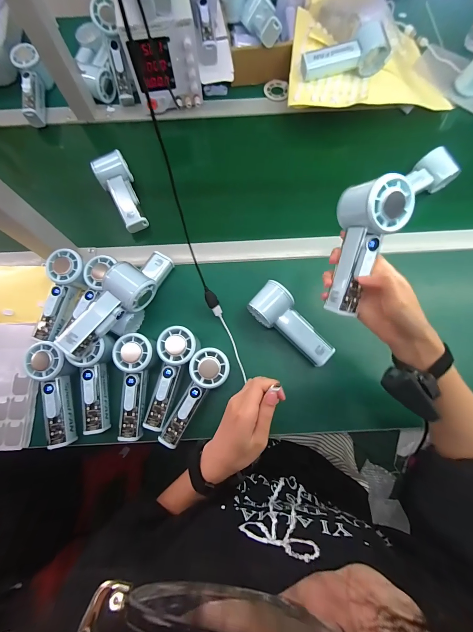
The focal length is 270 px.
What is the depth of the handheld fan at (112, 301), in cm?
38.7
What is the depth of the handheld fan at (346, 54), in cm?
50.9
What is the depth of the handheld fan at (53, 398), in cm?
40.3
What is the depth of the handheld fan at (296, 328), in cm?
42.9
